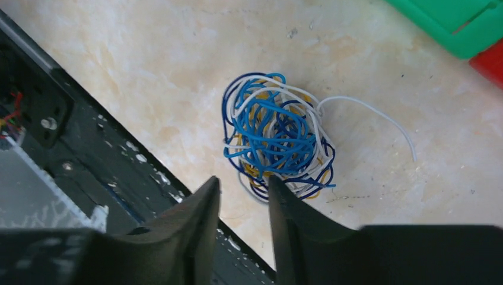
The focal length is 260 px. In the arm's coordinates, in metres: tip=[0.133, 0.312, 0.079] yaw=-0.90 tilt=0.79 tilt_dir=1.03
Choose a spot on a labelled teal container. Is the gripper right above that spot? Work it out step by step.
Labelled teal container: pixel (461, 22)
Spot straight below the gripper: (273, 158)
Gap right in the image ≈ 0.106 m
Gap up in the image ≈ 0.085 m
Image right, in the arm's axes = (cos(yaw), sin(yaw)) = (cos(-0.90), sin(-0.90)) = (0.622, -0.783)
Image up, in the arm's axes = (-sin(yaw), cos(yaw)) = (0.783, 0.622)
Move = gap right × image right + gap up × image up = 0.106 × (0.622, -0.783) + 0.085 × (0.783, 0.622) = (0.132, -0.030) m
New position = tip + move = (0.133, 0.312) + (0.132, -0.030) = (0.265, 0.282) m
Distance to move = √(0.132² + (-0.030)²) = 0.135 m
Lined up (within 0.02 m)? 0.135 ≥ 0.02, so no
